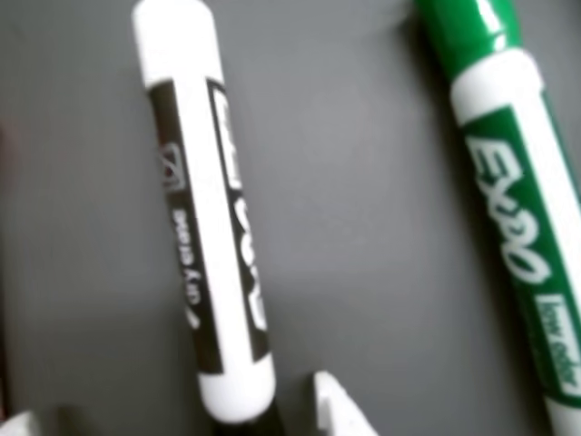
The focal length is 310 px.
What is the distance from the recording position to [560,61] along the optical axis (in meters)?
0.08

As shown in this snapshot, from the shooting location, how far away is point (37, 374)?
88 millimetres

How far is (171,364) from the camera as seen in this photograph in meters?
0.09

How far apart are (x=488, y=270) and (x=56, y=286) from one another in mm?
116

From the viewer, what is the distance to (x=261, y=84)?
86mm

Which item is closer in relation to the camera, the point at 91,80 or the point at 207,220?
the point at 207,220

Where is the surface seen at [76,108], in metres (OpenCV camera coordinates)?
(-0.060, -0.033, 0.090)

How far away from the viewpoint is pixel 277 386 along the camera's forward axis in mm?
83

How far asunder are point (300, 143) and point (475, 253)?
0.05 meters

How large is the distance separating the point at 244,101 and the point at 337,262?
0.165 feet

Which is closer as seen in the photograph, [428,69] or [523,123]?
[523,123]

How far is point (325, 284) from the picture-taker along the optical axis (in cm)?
8.4

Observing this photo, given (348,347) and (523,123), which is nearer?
(523,123)

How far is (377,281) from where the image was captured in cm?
8.2

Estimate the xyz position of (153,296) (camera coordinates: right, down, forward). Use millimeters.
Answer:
(-37, 20, 86)

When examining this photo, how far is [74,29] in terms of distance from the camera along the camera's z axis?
0.09m

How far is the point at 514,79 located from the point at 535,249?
0.112ft

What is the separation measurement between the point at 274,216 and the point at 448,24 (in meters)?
0.06

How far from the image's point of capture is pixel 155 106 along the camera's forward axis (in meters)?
0.07

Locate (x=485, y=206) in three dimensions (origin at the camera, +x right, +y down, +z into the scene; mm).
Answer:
(49, -4, 79)

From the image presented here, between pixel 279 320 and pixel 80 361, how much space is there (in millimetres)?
57
